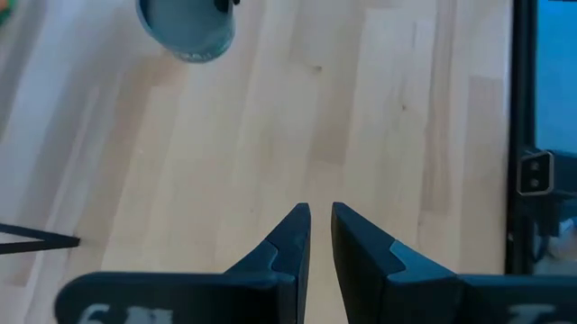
Query: In the gripper's frame, what is the left/right and up/down move toward the green-labelled silver-topped can at (189, 25)?
Result: 86 millimetres left, then 79 millimetres up
Query: how far in front of the tool tip is the green-labelled silver-topped can at (189, 25), along the approach
Result: ~141 millimetres
